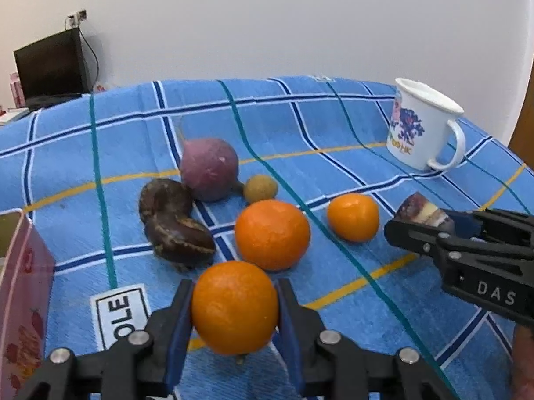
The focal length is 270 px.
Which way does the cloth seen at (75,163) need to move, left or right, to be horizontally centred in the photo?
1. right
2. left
1. right
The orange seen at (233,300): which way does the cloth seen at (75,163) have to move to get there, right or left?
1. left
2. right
2. right
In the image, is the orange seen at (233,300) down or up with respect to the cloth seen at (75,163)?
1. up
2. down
2. down
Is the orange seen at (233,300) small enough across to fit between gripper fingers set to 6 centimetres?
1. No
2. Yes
2. Yes
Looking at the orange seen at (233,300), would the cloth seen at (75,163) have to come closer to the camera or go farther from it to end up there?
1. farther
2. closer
2. closer
